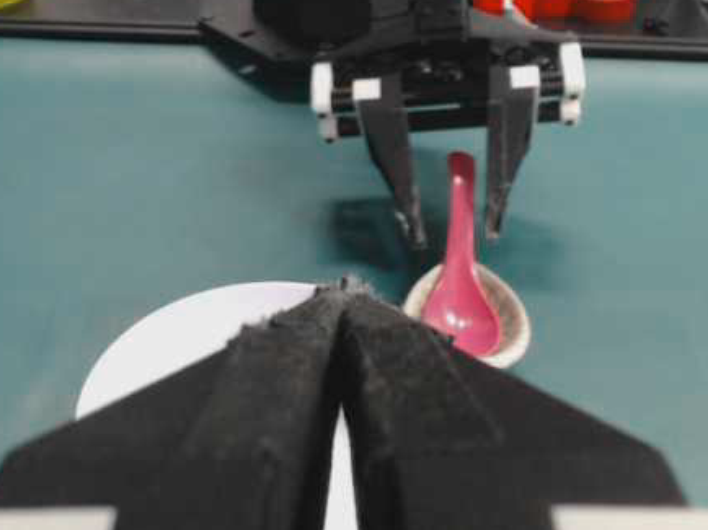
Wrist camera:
How long would a straight line from the spot at (441, 98) to the spot at (586, 105) be?
[a] 16.8 inches
[b] 7.4 inches
[c] 25.3 inches
[d] 11.2 inches
[b] 7.4 inches
Estimate the camera's range to the spot at (291, 395).
[a] 3.3 inches
[b] 5.8 inches
[a] 3.3 inches
If I'm looking through this camera, how far away is the spot at (586, 105)?
[a] 12.3 inches
[b] 121.7 inches
[c] 56.6 inches
[d] 26.4 inches
[d] 26.4 inches
From the camera, how far is the spot at (459, 186)?
[a] 56.0 inches
[b] 27.7 inches
[c] 19.5 inches
[d] 39.4 inches
[c] 19.5 inches
